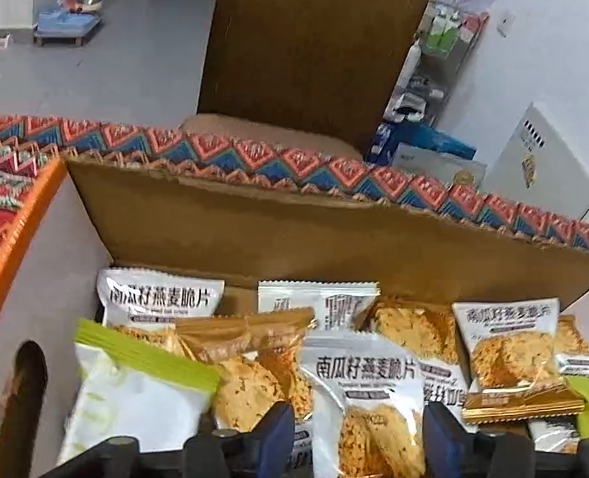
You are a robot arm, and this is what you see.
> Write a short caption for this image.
A gripper reaches into a cardboard box of wrapped snacks.
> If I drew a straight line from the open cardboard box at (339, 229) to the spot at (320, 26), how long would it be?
69.7cm
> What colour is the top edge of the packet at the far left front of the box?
Lime green
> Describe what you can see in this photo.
An open cardboard box holds several individually wrapped snack packets, many with Chinese writing and pictures of round, golden crisps. Dark gripper fingers reach in from the bottom edge, and a brightly patterned cloth lies beyond the box. In the background are a grey floor, a dark brown panel and a shelf of assorted items against a pale wall.
